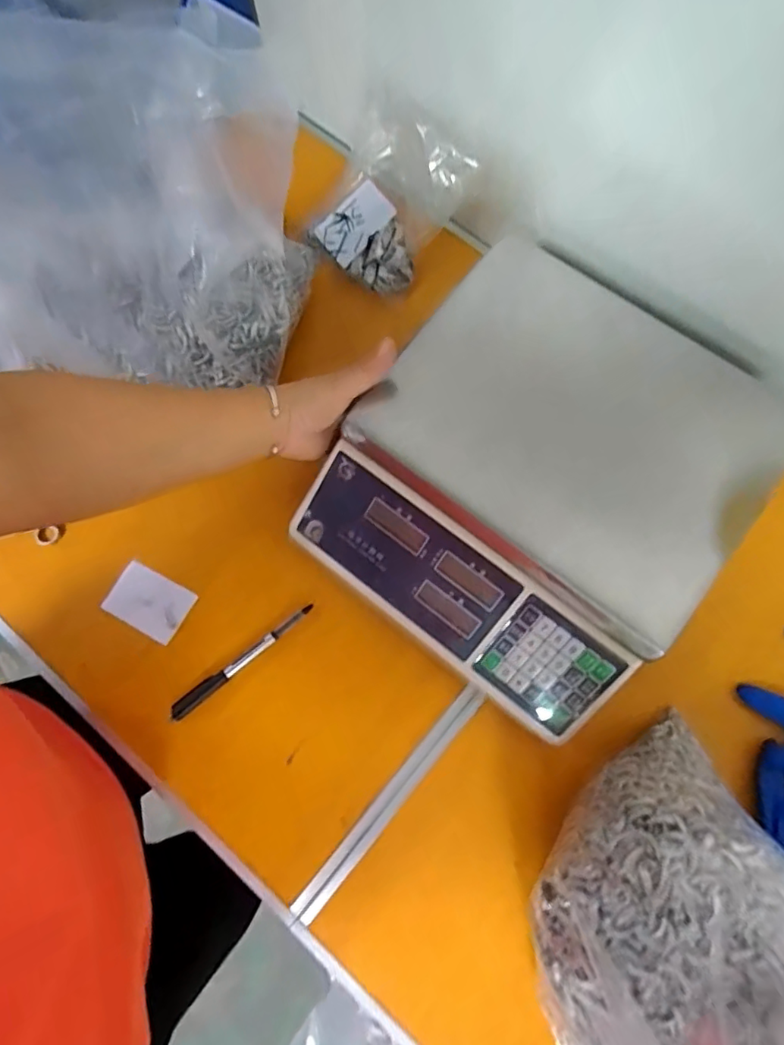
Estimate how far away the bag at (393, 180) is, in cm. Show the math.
Endpoints: (440, 123), (341, 270)
True size ≈ 17.5 cm
Size in the image = sqrt((440 - 341)^2 + (270 - 123)^2) = 177 px
Focal length ≈ 550 px
Depth = focal length * true size / size in the image = 550 * 17.5 / 177 = 54.4 cm
